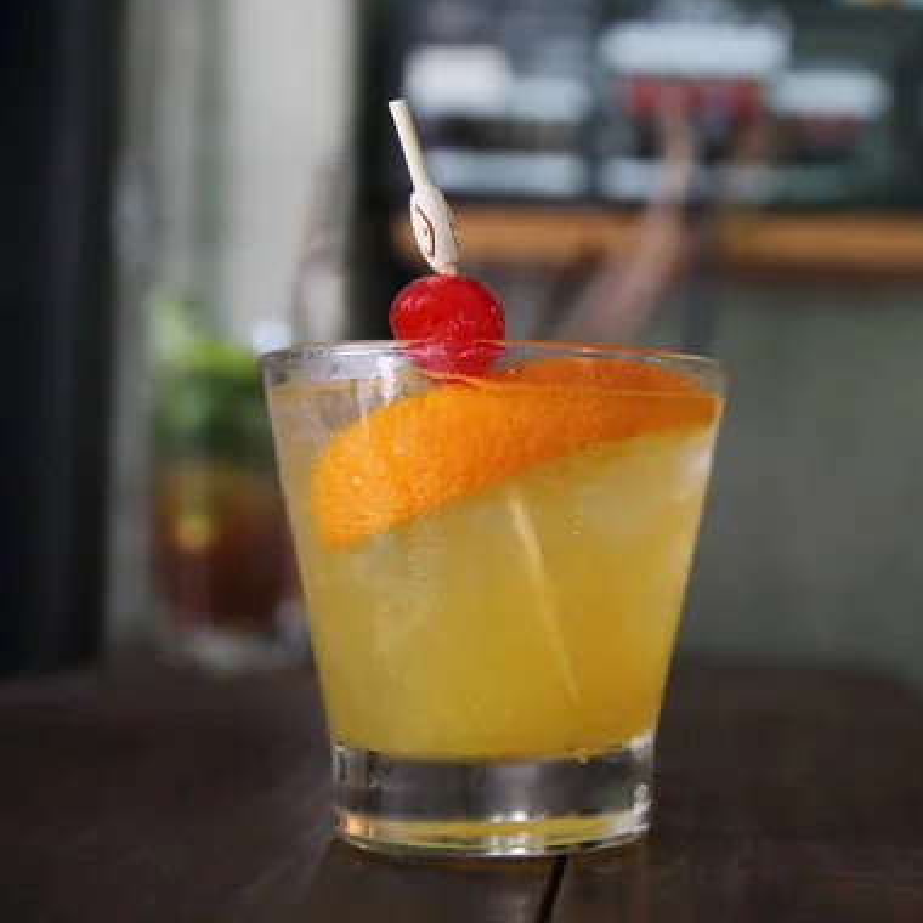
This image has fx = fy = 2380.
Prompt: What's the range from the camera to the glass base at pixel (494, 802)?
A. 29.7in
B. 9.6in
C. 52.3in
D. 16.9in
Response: D

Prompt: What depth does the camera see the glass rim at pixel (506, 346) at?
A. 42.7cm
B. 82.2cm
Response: A

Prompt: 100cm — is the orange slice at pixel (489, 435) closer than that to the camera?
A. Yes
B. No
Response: A

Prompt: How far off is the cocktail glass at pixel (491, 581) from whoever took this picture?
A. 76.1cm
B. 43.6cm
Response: B

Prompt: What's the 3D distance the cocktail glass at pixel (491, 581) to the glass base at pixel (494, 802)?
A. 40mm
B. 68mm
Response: A

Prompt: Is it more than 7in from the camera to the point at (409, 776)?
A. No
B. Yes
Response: B

